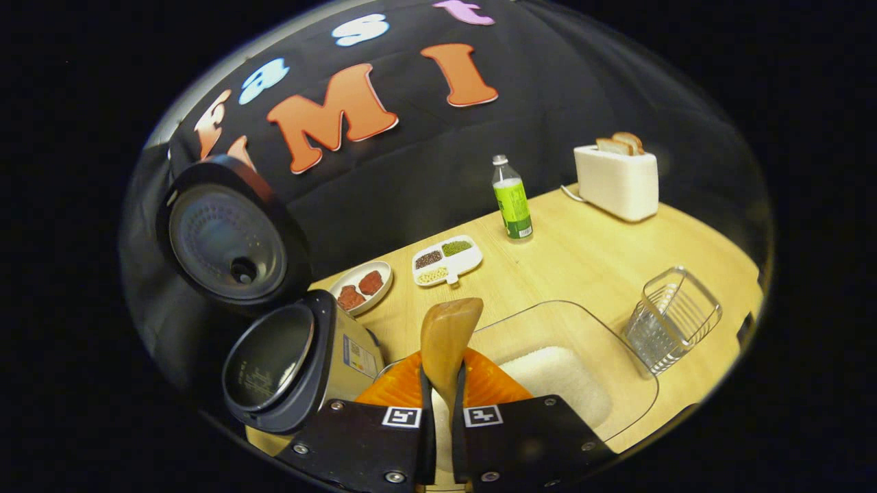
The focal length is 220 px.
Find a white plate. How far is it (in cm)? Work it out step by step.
Pixel: (464, 261)
Opposite edges: (412, 275), (480, 250)
Apparent size = sqrt((480 - 412)^2 + (275 - 250)^2) = 72 px
True size ≈ 16.7 cm
Depth = focal length * true size / apparent size = 220 * 16.7 / 72 = 51.0 cm
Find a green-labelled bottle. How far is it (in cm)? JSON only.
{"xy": [510, 192], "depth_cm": 40.4}
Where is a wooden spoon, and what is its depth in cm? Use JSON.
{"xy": [452, 317], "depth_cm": 10.4}
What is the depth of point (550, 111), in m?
0.53
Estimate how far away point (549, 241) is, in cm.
42.5
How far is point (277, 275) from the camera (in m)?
0.26
